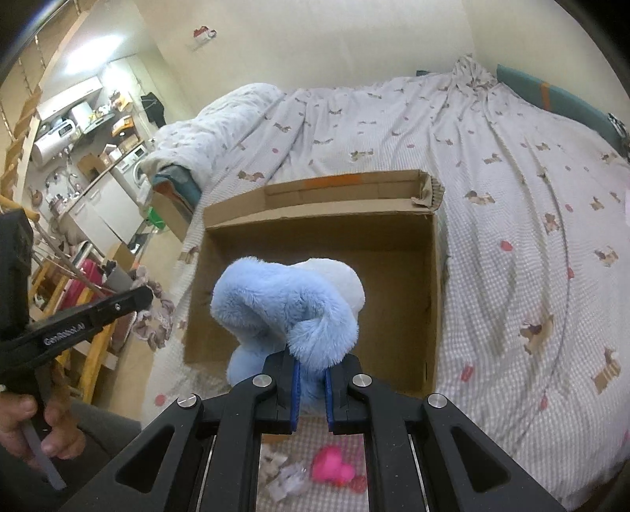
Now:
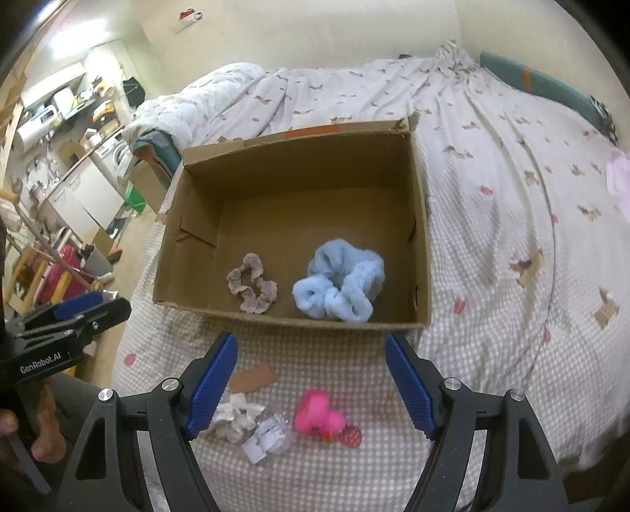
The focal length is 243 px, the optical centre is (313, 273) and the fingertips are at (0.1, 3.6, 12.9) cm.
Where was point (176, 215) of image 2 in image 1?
[200, 278]
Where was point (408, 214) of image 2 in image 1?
[424, 294]
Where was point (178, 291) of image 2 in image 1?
[205, 353]
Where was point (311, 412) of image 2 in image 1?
[326, 464]
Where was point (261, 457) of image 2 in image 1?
[282, 496]
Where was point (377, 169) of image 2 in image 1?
[398, 240]
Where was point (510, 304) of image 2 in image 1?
[514, 372]
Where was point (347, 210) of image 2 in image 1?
[366, 276]
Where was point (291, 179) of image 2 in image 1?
[312, 244]
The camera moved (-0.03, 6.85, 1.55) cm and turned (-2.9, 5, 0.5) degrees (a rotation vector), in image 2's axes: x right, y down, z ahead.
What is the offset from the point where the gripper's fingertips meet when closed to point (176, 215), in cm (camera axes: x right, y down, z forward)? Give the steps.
Match in image 1: (200, 278)
Lens distortion: too large to triangulate
Estimated depth ≈ 26.4 cm
Right of the camera ≈ -17.2 cm
Down from the camera ≈ -7.2 cm
From the fingertips = (right, down, depth) − fingertips = (-17.2, -7.2, 26.4) − (0.1, 3.6, 12.9) = (-17.3, -10.8, 13.5) cm
Between the fingers? no
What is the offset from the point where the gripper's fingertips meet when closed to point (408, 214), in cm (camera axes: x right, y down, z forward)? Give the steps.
Match in image 1: (424, 294)
Lens distortion: too large to triangulate
Estimated depth ≈ 26.0 cm
Right of the camera ≈ 11.1 cm
Down from the camera ≈ -6.8 cm
From the fingertips = (right, down, depth) − fingertips = (11.1, -6.8, 26.0) − (0.1, 3.6, 12.9) = (11.0, -10.4, 13.1) cm
Between the fingers? no
